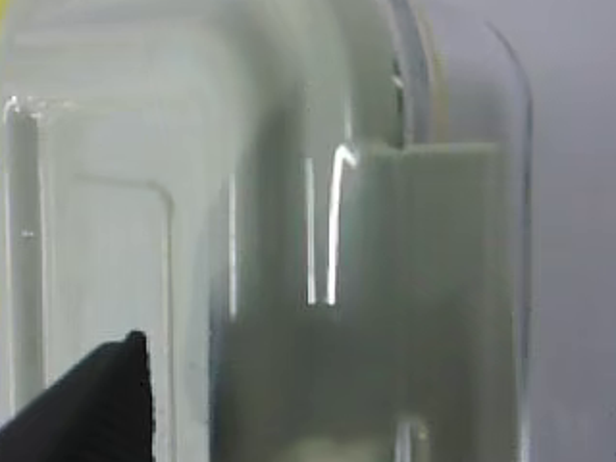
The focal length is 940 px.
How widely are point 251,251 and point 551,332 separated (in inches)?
2.52

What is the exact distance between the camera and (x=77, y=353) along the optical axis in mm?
164

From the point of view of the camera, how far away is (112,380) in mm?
106

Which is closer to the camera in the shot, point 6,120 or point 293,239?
point 293,239

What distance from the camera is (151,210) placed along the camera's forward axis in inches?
5.56

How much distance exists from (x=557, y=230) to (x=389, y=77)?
2.14 inches

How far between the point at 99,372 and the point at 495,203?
5.6 centimetres

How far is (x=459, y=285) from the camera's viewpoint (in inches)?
4.87

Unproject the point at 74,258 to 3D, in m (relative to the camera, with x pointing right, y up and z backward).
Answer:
(-0.039, -0.005, -0.161)

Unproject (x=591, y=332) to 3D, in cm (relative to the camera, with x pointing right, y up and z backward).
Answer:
(4.7, -1.7, -15.4)

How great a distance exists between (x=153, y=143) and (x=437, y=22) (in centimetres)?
6.3

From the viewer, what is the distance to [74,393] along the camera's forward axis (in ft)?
0.34

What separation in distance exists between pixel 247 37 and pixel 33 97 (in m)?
0.06

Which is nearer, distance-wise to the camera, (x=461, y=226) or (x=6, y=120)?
(x=461, y=226)

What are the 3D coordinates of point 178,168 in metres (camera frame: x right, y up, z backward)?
(-0.018, 0.009, -0.134)

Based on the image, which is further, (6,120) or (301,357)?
(6,120)

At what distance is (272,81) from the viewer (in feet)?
0.39

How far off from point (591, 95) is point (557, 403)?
5.3cm

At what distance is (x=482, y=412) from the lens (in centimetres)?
13.1

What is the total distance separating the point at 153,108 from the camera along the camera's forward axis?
13.7cm

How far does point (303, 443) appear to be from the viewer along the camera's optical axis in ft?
0.41
